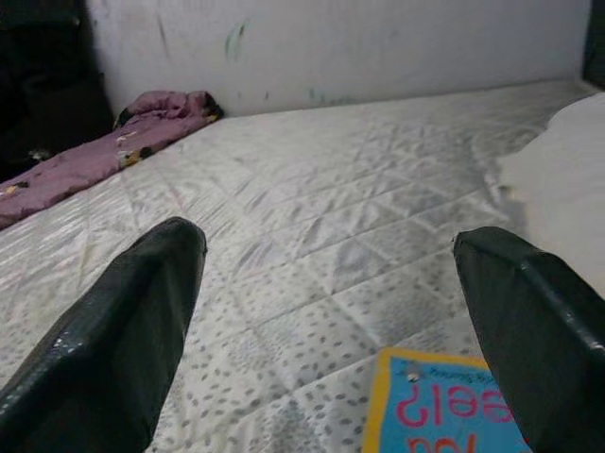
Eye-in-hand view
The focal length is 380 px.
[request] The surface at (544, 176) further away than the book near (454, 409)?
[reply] yes
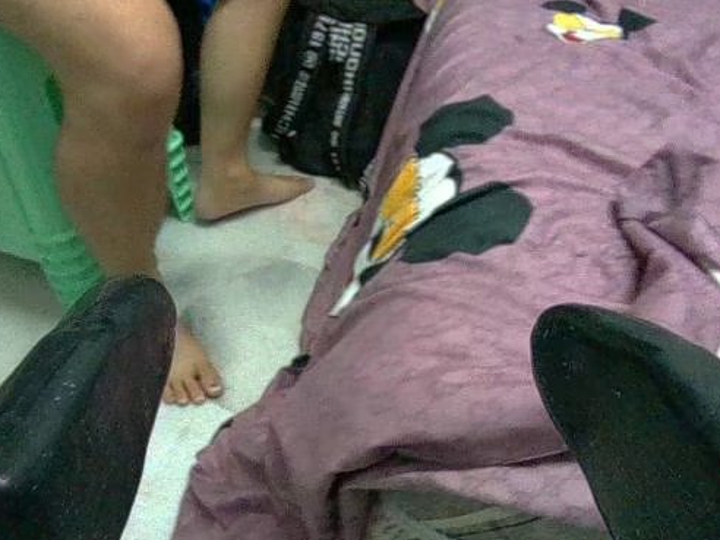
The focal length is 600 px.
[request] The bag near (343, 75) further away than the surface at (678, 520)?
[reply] yes
